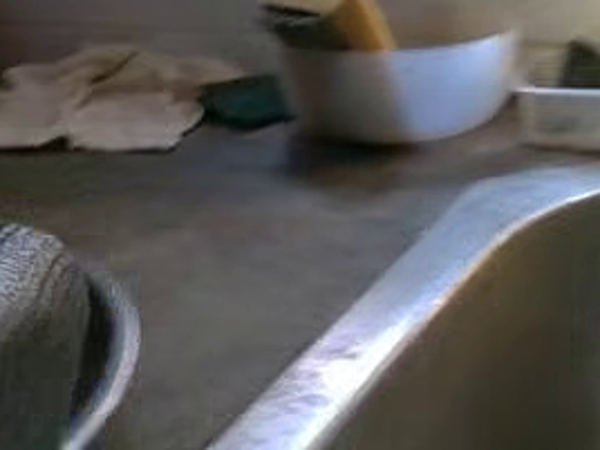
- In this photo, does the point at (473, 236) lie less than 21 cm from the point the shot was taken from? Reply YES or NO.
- NO
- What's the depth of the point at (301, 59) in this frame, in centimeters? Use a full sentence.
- The point at (301, 59) lies at roughly 48.1 cm from the camera.
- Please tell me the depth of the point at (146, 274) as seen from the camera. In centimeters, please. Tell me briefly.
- The point at (146, 274) sits 36.5 cm from the camera.
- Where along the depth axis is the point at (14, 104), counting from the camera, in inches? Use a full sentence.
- From where the picture was taken, the point at (14, 104) is about 24.4 in away.
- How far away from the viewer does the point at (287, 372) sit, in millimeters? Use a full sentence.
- Looking through the camera, the point at (287, 372) is about 287 mm away.
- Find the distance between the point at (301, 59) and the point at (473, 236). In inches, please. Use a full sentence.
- The vector from the point at (301, 59) to the point at (473, 236) has a length of 6.1 in.
